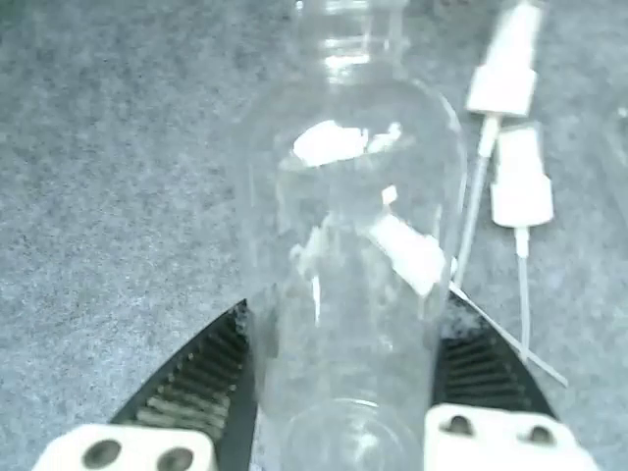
Please identify which of pixel (6, 144) and pixel (89, 380) is nearest the camera. Reply in plain English.
Answer: Pixel (6, 144), I think.
Estimate depth: pixel (128, 126). Reply in plain English.
Answer: 20.4 cm.
Q: distance between pixel (128, 126) and pixel (6, 144)? Reply in plain English.
Answer: About 6.4 cm apart.
If I'm looking through this camera, how far away is pixel (213, 55)? Reply in plain English.
Answer: 19.0 cm.
How far away from the viewer does pixel (557, 268) sit? Reply in plain English.
Answer: Estimated at 20.4 cm.
Straight-line distance, pixel (89, 380) to pixel (557, 268)? Reply in plain English.
Answer: Around 25.3 cm, point to point.
